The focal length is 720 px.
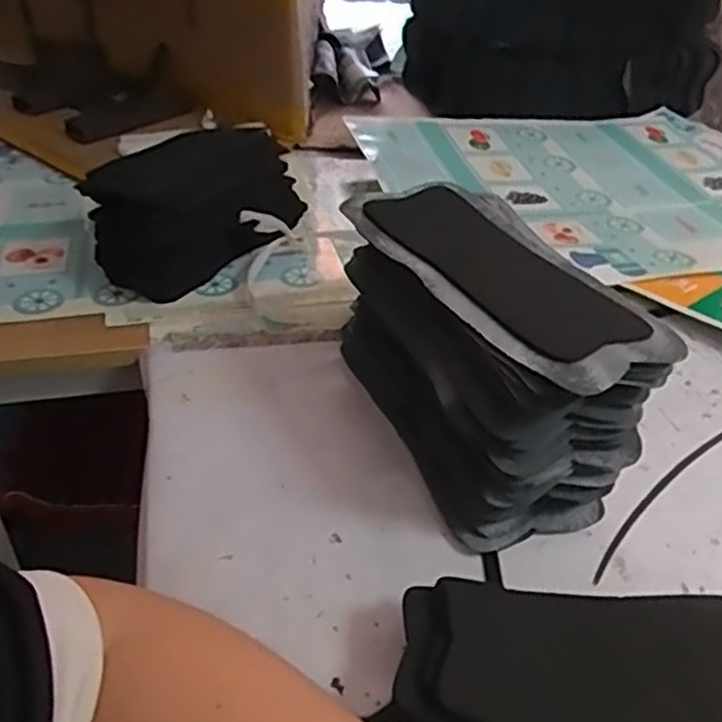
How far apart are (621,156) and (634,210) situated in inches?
5.38

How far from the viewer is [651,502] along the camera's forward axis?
0.470 m

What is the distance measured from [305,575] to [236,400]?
0.165 m

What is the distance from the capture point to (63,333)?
612 mm

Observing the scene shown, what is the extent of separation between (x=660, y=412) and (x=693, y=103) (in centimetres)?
69.8

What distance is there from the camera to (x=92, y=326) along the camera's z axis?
61.6 centimetres

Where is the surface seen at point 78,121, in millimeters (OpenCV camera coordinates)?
(-405, -344, 1033)

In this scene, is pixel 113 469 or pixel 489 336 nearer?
pixel 489 336

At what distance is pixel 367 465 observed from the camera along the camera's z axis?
492mm

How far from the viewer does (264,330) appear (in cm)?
60.2

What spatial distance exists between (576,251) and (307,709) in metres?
0.523

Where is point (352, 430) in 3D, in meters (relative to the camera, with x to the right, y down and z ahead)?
(-0.006, 0.050, 0.518)

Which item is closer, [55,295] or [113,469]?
[55,295]

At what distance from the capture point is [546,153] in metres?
0.882

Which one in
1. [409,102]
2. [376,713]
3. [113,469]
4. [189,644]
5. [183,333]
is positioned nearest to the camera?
[189,644]

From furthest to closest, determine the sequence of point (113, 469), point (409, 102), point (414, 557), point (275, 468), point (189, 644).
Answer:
point (409, 102), point (113, 469), point (275, 468), point (414, 557), point (189, 644)

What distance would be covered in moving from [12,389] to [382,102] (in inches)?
26.22

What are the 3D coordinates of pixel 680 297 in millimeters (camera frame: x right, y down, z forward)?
(286, -56, 642)

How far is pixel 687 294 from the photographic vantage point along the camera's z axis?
646 millimetres

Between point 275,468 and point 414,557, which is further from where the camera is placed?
point 275,468

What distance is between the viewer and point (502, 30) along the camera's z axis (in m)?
0.909

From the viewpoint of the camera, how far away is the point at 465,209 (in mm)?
512

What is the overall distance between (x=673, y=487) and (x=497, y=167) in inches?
19.26
